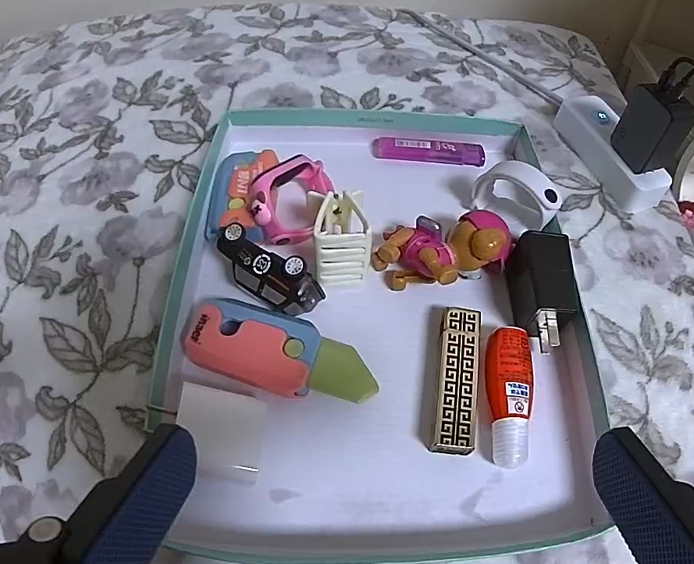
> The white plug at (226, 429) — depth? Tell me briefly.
It's roughly 209 mm from the lens.
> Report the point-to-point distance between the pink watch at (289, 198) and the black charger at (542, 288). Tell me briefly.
Estimated: 178 mm.
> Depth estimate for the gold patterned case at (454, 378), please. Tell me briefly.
The depth is 240 mm.
